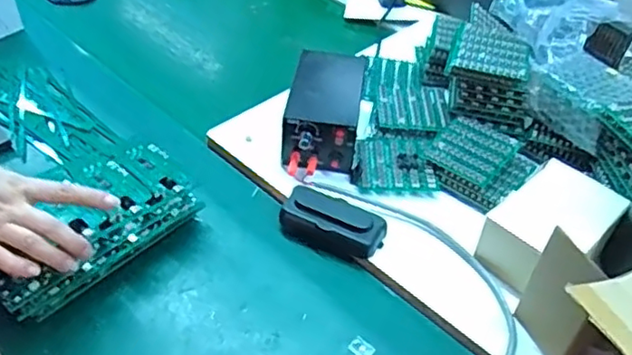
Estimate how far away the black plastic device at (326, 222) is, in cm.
62.5
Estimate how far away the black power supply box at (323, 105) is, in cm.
69.7
